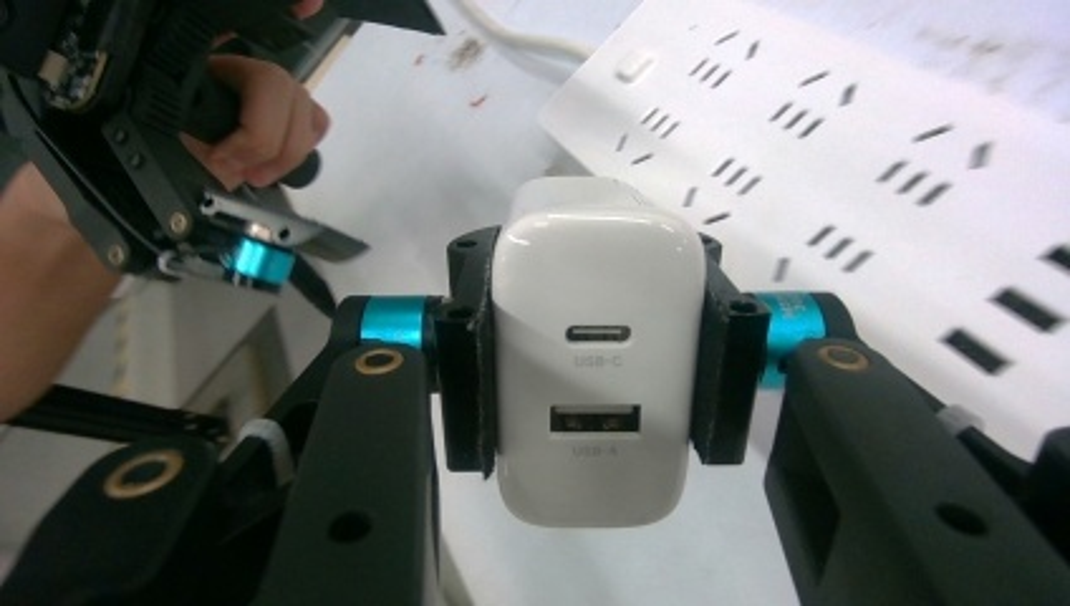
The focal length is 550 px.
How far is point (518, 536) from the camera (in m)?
0.20
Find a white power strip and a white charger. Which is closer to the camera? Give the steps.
White power strip: pixel (871, 180), depth ≈ 15.1 cm
White charger: pixel (599, 258), depth ≈ 8.7 cm
Compare the depths: 8.7 < 15.1
Closer: white charger
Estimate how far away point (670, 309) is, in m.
0.09
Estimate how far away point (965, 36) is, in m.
0.18
